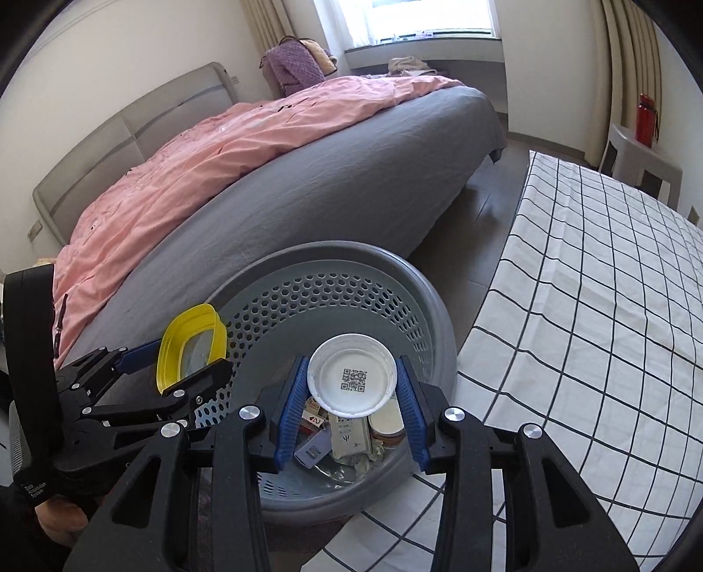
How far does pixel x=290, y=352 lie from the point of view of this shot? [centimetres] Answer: It's about 36.9 cm away.
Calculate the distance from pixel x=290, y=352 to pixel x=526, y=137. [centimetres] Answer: Estimated: 197.0 cm.
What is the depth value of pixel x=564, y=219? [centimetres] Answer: Around 24.5 cm.
